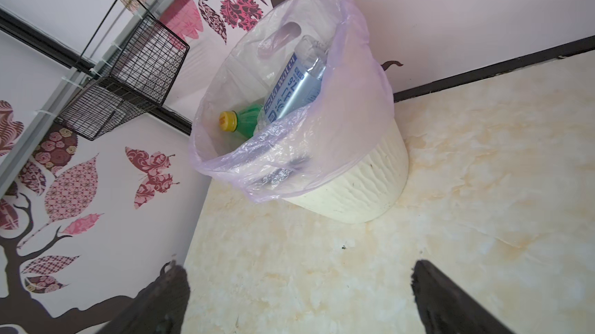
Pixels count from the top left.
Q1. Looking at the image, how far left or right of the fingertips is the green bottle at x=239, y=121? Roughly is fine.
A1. 94 millimeters to the left.

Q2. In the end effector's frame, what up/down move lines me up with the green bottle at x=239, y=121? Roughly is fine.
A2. 53 millimeters down.

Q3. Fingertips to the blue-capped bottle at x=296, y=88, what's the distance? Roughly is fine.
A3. 182 millimeters.

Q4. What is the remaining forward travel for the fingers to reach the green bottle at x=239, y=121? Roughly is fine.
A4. 288 millimeters.

